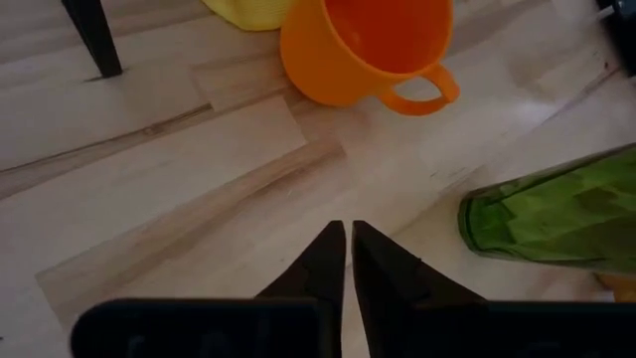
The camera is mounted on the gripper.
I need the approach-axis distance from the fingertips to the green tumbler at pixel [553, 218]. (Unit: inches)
Estimated 3.7 inches.
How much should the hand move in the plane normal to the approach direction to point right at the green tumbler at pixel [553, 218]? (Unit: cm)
To center the green tumbler at pixel [553, 218] on the tool axis, the gripper moves 14.4 centimeters to the right and 3.9 centimeters down.
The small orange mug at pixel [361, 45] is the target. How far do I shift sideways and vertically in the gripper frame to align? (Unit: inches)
You'd move 0.9 inches to the right and 2.8 inches up.
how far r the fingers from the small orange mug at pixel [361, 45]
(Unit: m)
roughly 0.195 meters
